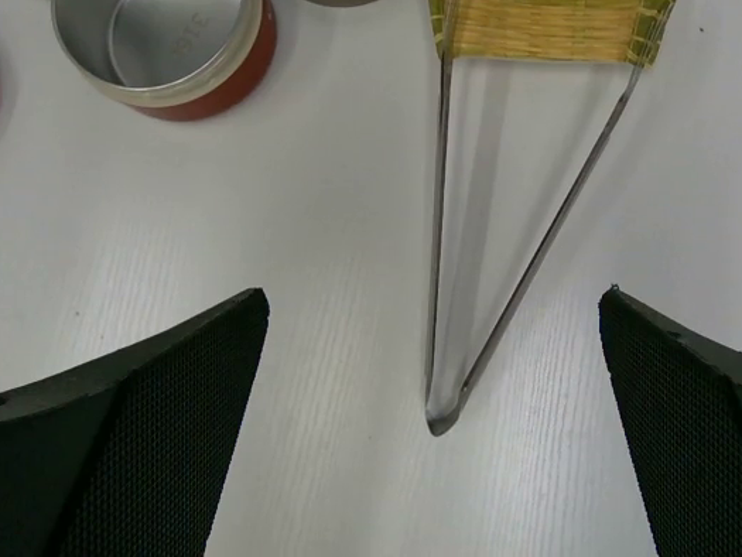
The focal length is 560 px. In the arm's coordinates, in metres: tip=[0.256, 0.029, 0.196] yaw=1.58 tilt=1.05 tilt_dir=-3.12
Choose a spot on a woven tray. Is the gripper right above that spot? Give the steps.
Woven tray: at (533, 4)
Where the gripper would land: (439, 311)
Gap right in the picture ≈ 0.057 m
Gap up in the picture ≈ 0.184 m
Picture right, in the arm's axes = (cos(yaw), sin(yaw)) = (cos(1.58), sin(1.58)) = (-0.009, 1.000)
Picture up, in the arm's axes = (-sin(yaw), cos(yaw)) = (-1.000, -0.009)
Move = gap right × picture right + gap up × picture up = 0.057 × (-0.009, 1.000) + 0.184 × (-1.000, -0.009) = (-0.185, 0.055) m
Goal = tip + move = (0.256, 0.029) + (-0.185, 0.055) = (0.071, 0.084) m
Length of the move = √((-0.185)² + 0.055²) = 0.193 m
Lined up (within 0.02 m)? 0.193 ≥ 0.02, so no
